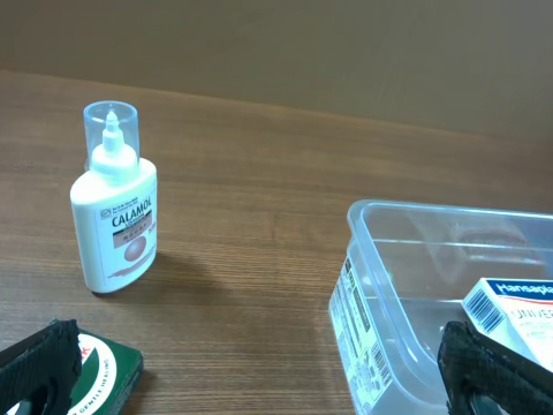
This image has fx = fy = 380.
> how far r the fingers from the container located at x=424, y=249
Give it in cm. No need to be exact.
23 centimetres.
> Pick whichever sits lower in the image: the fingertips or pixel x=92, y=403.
Pixel x=92, y=403.
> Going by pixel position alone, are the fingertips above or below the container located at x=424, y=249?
Below.
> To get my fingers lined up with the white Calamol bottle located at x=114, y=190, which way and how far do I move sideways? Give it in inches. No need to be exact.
4 inches left.
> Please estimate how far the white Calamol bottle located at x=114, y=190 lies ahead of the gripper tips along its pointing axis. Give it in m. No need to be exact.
0.14 metres.
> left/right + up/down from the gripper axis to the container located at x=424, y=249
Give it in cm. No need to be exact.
13 centimetres right / 8 centimetres down.
